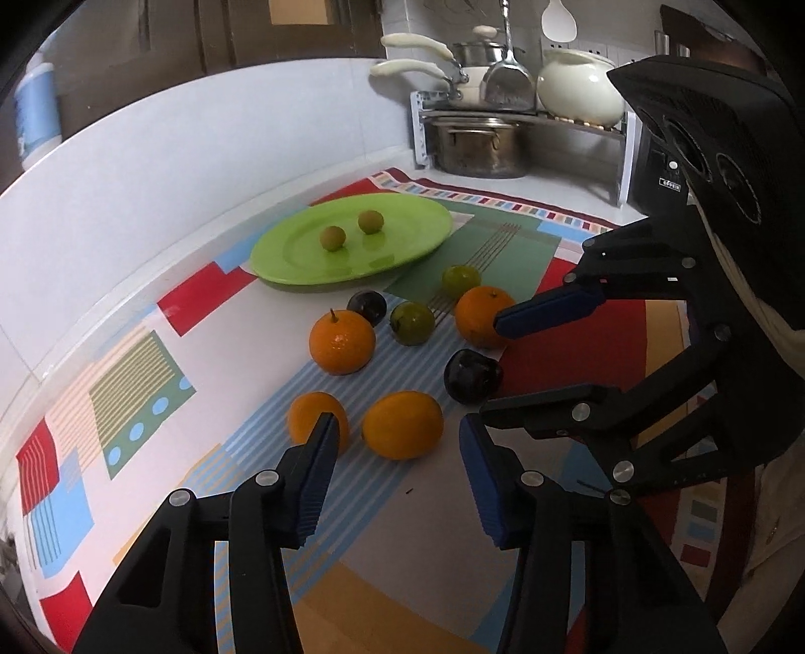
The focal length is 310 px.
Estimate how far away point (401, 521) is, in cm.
12.2
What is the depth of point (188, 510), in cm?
5.5
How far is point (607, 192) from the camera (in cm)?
43.7
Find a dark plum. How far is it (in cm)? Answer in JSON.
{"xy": [473, 376], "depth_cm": 15.1}
